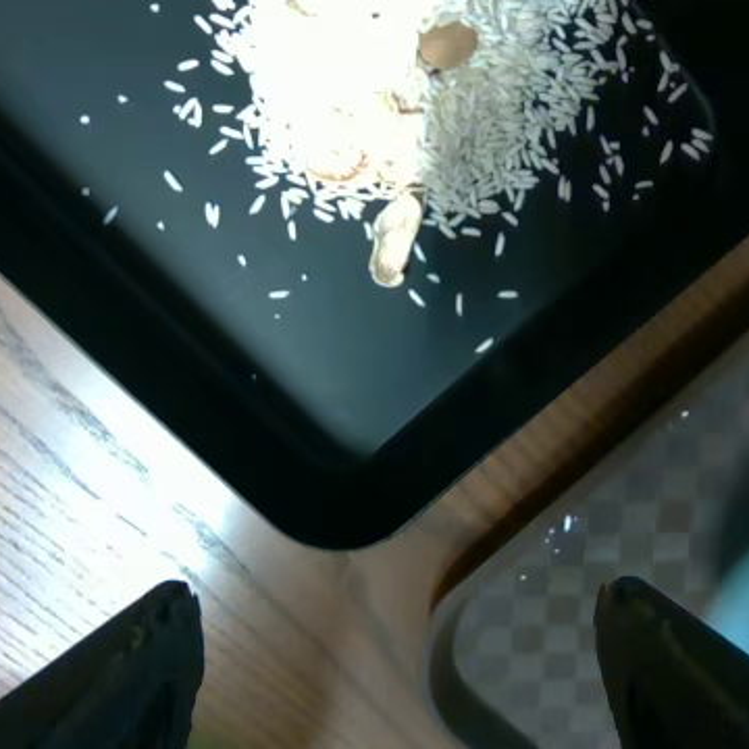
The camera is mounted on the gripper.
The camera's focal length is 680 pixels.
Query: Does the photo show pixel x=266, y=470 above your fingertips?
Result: Yes.
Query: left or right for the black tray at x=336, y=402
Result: The answer is left.
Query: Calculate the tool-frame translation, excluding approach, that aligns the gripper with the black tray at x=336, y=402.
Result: The gripper should go 1.9 centimeters left and 3.4 centimeters down.
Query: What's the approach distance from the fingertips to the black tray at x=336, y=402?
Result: Around 12.6 centimeters forward.
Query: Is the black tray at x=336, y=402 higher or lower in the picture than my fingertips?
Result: The black tray at x=336, y=402 is higher in the picture.
